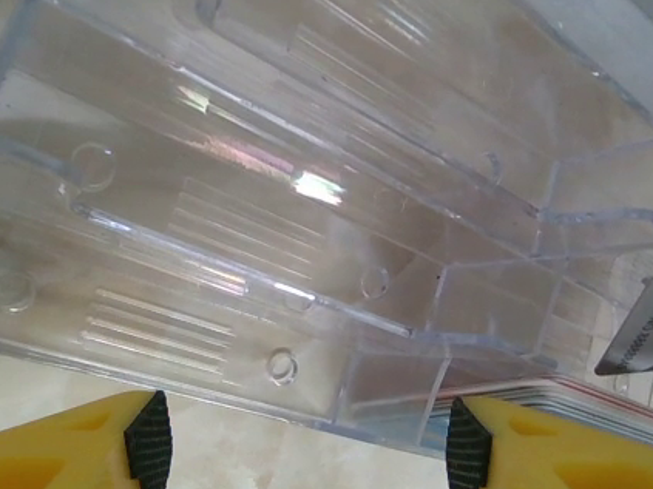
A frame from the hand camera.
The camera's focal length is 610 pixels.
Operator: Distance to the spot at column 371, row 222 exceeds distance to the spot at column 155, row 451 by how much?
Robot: 2.8 in
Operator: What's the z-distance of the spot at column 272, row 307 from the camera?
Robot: 5.7 in
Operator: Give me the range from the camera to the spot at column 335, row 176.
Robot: 5.9 in
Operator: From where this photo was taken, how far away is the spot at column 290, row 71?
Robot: 5.6 in
